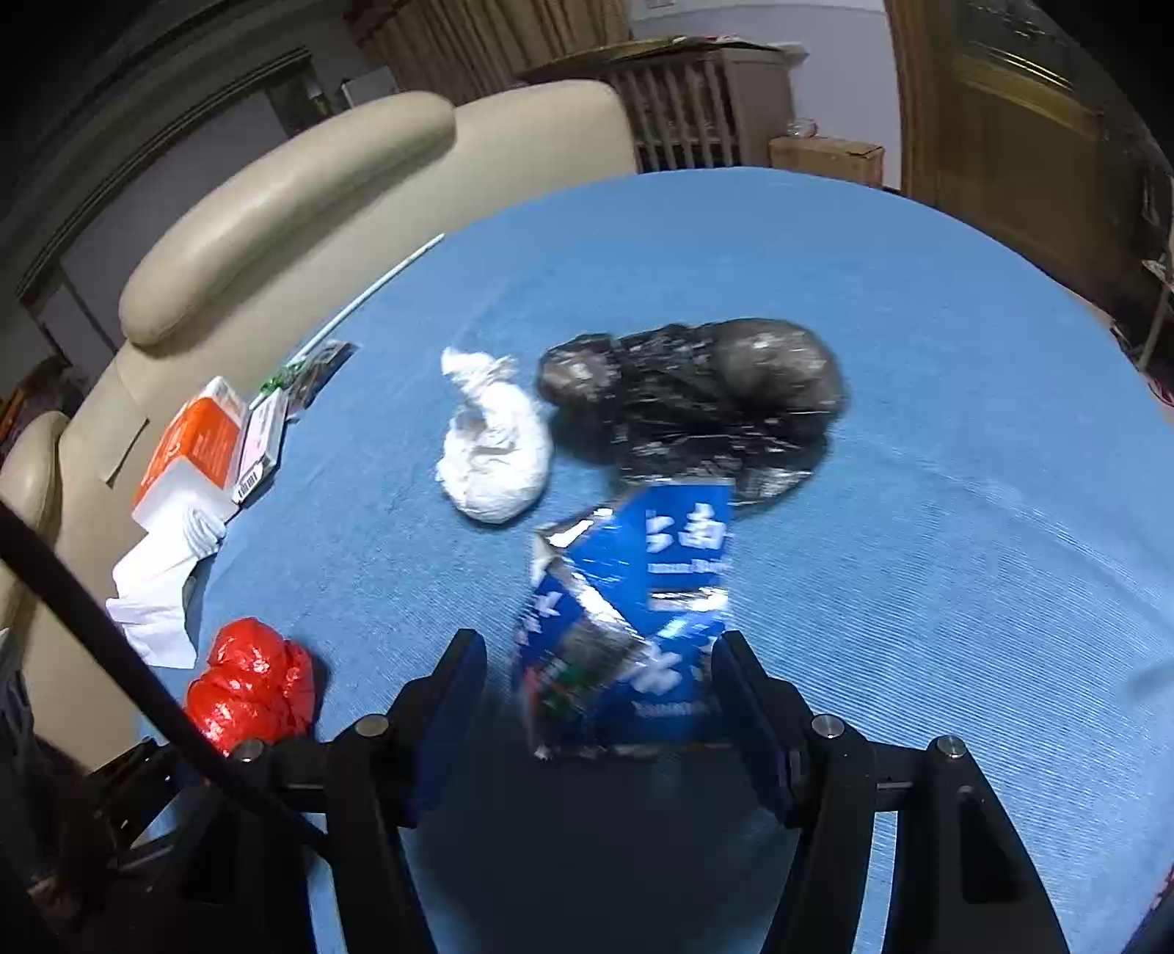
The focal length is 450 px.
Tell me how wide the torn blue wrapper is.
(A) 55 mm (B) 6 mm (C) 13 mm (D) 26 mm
(A)

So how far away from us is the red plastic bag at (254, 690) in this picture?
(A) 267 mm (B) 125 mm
(B)

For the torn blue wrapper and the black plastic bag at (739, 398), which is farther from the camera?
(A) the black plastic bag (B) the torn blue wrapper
(A)

